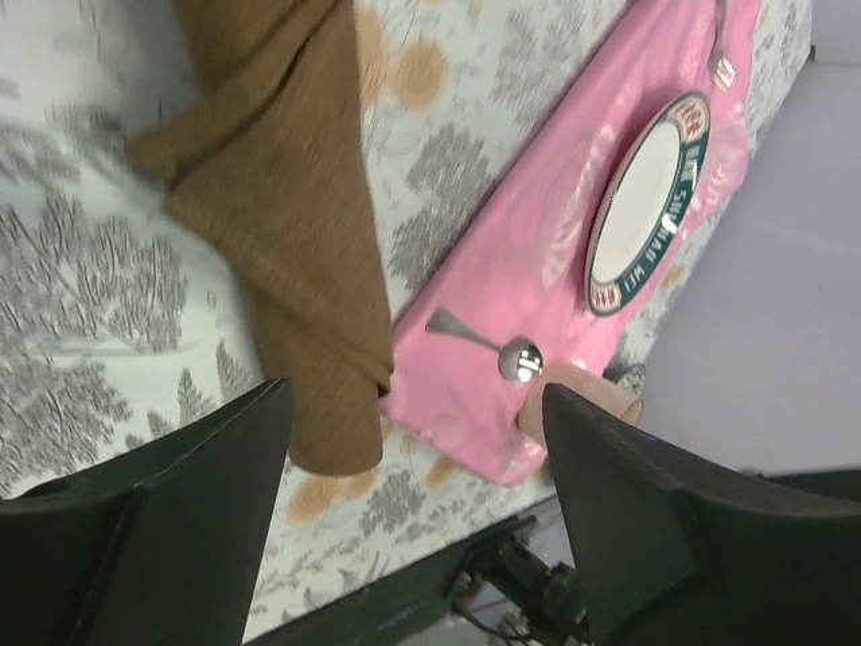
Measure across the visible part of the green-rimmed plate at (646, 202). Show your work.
Physical size ≈ 19.4 cm
Edges: (591, 311), (700, 92)
Size in the image = sqrt((700 - 591)^2 + (311 - 92)^2) = 245 px
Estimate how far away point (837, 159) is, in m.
0.73
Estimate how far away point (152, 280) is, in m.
0.19
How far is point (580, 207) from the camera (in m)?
0.39
